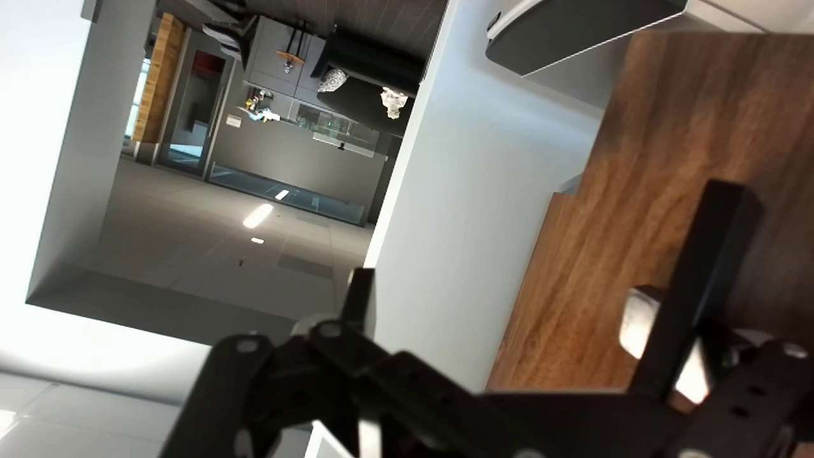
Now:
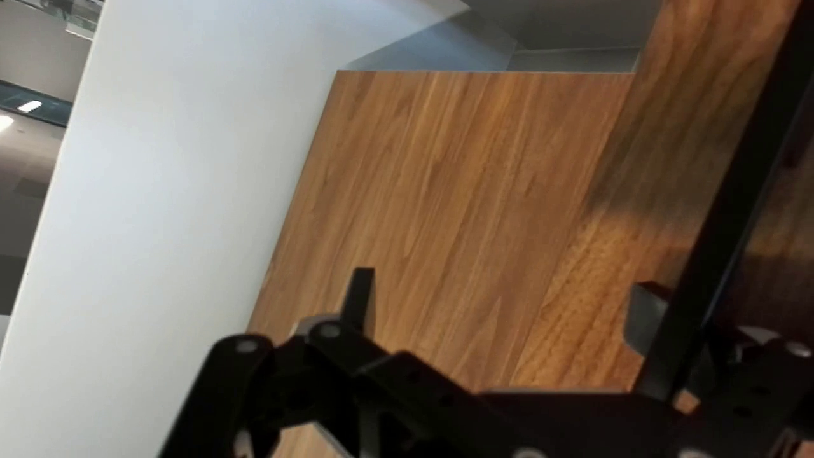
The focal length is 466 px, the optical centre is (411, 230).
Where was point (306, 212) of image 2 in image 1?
[532, 303]
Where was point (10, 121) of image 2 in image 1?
[271, 207]
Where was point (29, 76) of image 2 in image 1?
[285, 173]
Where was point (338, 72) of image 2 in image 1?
[554, 194]
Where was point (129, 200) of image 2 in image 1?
[410, 293]
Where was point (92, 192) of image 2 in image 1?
[390, 288]
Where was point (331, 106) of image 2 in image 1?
[549, 220]
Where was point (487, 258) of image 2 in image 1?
hidden
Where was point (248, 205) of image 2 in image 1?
[486, 295]
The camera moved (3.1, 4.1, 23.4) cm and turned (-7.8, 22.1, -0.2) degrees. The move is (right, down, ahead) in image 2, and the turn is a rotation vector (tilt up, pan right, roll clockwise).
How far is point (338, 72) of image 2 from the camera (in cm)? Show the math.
In image 1: (554, 194)
Lens distortion: small
Without the rotation = (554, 194) rotated by (7.8, -22.1, 0.2) degrees = (371, 131)
Parallax in y = 131 - 72 = 59 px
Pixels from centre = 131 - 230 = -99 px
Depth = (focal length · move down - pixels from centre · move ahead) / parallax = (466 · 4.1 - (-99) · 23.4) / 59 = (1910.6 - (-2316.6)) / 59 = 4227.2 / 59 = 71.6 cm
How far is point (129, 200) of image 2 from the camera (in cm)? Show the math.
In image 1: (410, 293)
Lens distortion: small
Without the rotation = (410, 293) rotated by (7.8, -22.1, 0.2) degrees = (221, 230)
Parallax in x = 221 - 129 = 92 px
Pixels from centre = 221 - 411 = -190 px
Depth = (focal length · move right - pixels from centre · move ahead) / parallax = (466 · 3.1 - (-190) · 23.4) / 92 = (1444.6 - (-4446)) / 92 = 5890.6 / 92 = 64.0 cm
